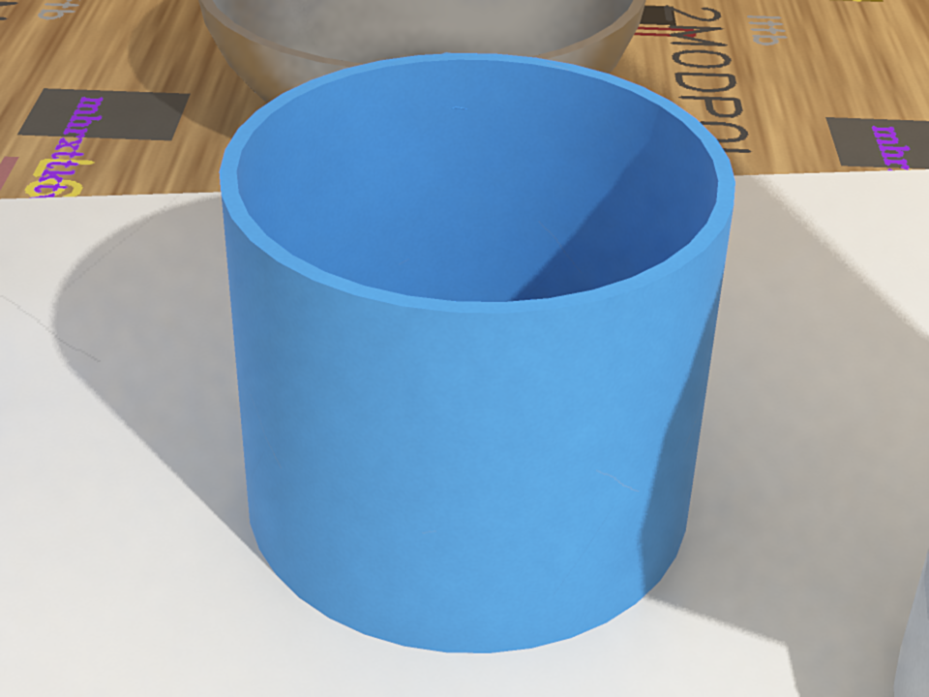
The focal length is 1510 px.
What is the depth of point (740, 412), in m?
0.337
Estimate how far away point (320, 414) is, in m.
0.256
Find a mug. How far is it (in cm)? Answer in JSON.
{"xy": [466, 408], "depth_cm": 24.4}
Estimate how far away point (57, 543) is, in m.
0.300
